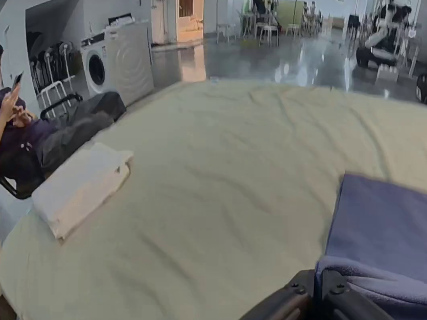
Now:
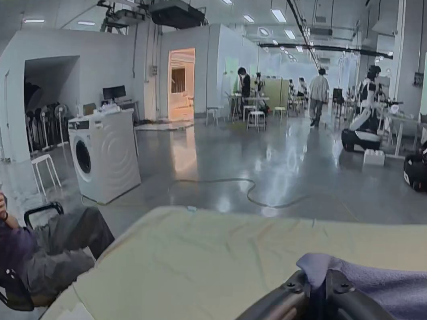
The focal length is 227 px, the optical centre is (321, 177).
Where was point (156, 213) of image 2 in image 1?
[179, 86]
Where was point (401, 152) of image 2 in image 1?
[415, 73]
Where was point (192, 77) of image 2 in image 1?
[201, 0]
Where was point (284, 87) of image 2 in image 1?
[298, 7]
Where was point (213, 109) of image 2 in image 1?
[224, 27]
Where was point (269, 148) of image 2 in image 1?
[282, 61]
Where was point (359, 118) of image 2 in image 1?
[375, 36]
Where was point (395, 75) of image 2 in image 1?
[416, 4]
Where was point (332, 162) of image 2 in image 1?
[345, 74]
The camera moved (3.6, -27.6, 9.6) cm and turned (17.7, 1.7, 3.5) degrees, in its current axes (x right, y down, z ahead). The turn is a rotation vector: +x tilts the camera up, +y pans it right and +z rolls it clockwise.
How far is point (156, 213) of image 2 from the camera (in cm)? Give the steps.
Match in image 1: (179, 86)
Lens distortion: too large to triangulate
Depth ≈ 86.4 cm
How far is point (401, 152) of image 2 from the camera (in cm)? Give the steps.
Match in image 1: (415, 73)
Lens distortion: too large to triangulate
Depth ≈ 402.2 cm
